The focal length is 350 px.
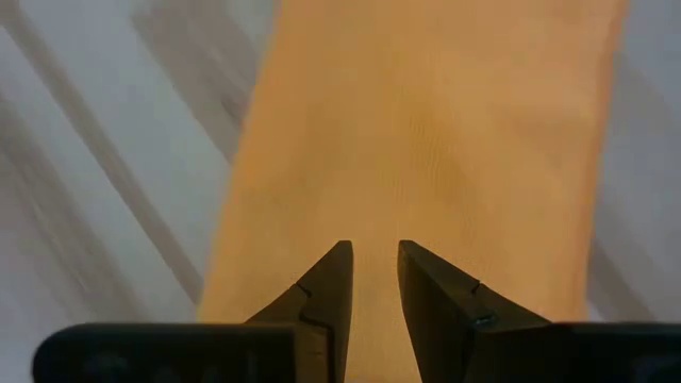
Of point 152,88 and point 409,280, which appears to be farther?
point 152,88

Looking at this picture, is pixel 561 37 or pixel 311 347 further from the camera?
pixel 561 37

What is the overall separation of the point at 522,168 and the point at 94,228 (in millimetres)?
184

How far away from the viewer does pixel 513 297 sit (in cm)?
14.5

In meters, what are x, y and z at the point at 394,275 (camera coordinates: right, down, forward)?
(0.022, 0.034, 0.143)

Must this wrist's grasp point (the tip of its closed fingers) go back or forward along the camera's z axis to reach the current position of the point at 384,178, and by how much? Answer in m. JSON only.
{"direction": "forward", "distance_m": 0.040}

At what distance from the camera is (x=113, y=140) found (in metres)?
0.146

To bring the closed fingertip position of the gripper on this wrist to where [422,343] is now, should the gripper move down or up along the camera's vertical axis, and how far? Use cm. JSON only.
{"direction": "down", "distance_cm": 1.9}

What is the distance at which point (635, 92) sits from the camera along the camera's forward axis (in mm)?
160

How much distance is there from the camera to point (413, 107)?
0.152 meters

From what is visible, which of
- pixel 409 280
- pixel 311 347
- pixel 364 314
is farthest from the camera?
pixel 364 314

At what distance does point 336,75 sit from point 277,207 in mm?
65

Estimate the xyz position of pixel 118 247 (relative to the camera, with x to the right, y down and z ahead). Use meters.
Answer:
(-0.093, 0.023, 0.142)

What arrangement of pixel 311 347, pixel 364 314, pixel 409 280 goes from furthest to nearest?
1. pixel 364 314
2. pixel 409 280
3. pixel 311 347

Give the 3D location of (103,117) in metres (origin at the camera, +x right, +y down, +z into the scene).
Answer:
(-0.102, -0.032, 0.147)

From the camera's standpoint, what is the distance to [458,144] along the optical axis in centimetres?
15.0

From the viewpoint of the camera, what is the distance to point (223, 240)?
145 millimetres

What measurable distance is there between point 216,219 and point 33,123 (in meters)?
0.088

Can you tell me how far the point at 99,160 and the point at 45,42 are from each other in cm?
5.8

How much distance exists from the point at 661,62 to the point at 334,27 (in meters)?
0.155

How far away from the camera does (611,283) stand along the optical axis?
151 mm

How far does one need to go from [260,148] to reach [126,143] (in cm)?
5.7

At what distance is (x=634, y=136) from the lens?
0.158 meters

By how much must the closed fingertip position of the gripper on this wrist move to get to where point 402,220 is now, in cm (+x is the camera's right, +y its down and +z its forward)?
(1.5, -0.7, 3.7)

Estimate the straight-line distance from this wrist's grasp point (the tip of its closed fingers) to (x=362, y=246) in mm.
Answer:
37

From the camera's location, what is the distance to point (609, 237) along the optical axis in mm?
153

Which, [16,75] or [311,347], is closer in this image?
[311,347]
